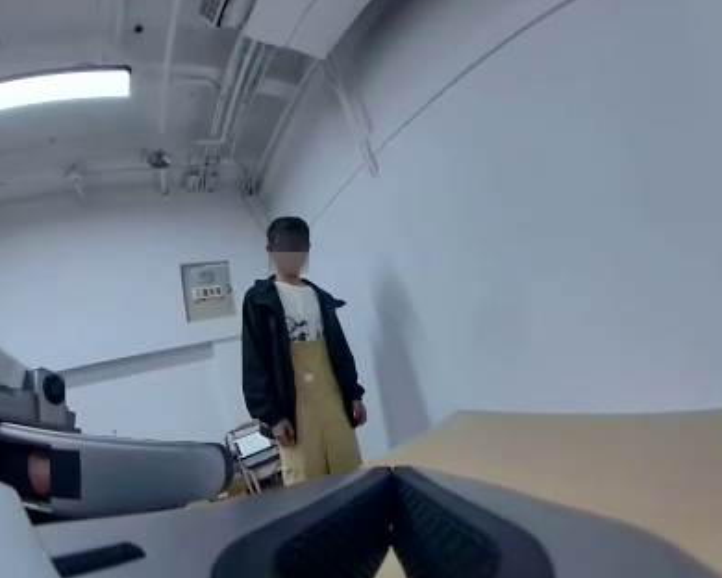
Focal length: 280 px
depth from camera for point (400, 460)
Options: 76.3 cm | 45.9 cm
Answer: 76.3 cm
depth from camera for point (530, 430)
Options: 17.5 cm | 138.4 cm | 34.8 cm | 69.4 cm
Answer: 69.4 cm
depth from camera for point (154, 182)
Options: 432.2 cm | 238.9 cm
Answer: 238.9 cm
depth from camera for point (569, 356)
Options: 71.8 cm | 125.8 cm | 41.0 cm | 23.4 cm
Answer: 71.8 cm
depth from camera for point (432, 167)
Options: 114.3 cm | 172.0 cm
Answer: 114.3 cm
depth from camera for point (232, 201)
Options: 280.8 cm | 515.2 cm
Answer: 280.8 cm
Give the depth of point (504, 276) relative to the camera.
Options: 14.6 cm | 26.9 cm | 90.8 cm | 49.4 cm
Answer: 90.8 cm
